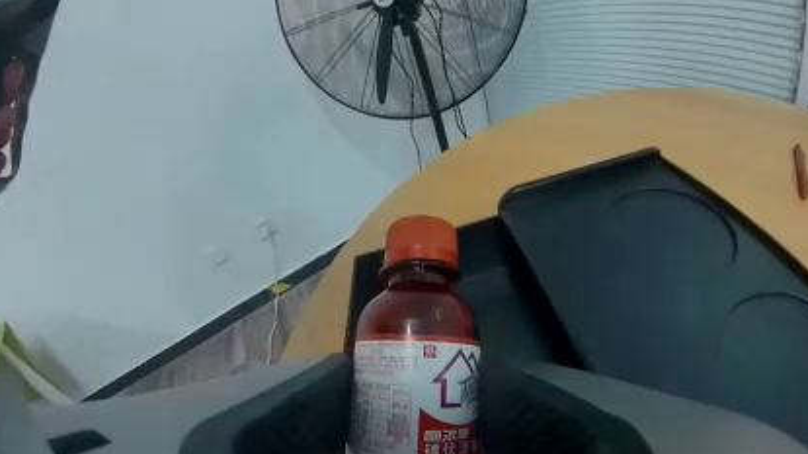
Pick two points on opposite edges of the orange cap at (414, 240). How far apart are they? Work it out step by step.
Actual size ≈ 2.6 cm
Endpoints: (387, 240), (457, 242)
Size in pixels = √((457 - 387)² + (242 - 240)²) = 70 px
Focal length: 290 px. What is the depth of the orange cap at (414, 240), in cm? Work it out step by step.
Depth = focal length · actual size / size in pixels = 290 · 2.6 / 70 = 10.8 cm
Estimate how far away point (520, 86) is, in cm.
104.3
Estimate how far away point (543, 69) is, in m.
0.912
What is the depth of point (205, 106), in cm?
89.7
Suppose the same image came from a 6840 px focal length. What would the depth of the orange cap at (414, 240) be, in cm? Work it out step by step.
Depth = focal length · actual size / size in pixels = 6840 · 2.6 / 70 = 254.1 cm
